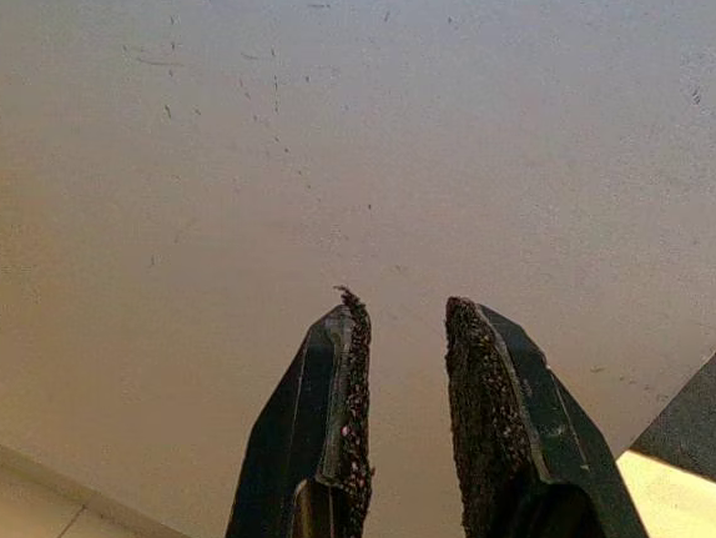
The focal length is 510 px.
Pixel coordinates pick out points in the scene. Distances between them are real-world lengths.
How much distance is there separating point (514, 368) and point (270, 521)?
0.144 feet

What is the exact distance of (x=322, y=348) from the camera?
0.09 meters

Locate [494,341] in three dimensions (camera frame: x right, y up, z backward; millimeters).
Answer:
(24, -13, -89)

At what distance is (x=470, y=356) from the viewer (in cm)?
9.4

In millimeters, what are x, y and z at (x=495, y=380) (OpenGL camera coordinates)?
(22, -18, -82)

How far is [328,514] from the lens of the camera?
7.1cm

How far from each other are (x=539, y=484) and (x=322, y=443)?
30 mm

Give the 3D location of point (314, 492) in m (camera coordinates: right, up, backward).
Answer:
(-0.006, -0.030, -0.069)

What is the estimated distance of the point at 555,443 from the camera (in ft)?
0.23

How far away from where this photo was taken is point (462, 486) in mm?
88

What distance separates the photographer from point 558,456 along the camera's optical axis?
0.227ft

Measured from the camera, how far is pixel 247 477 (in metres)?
0.07

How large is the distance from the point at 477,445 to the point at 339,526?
0.03 m

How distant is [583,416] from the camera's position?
0.248ft

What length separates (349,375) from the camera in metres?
0.08

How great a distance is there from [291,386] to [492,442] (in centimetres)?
3.3
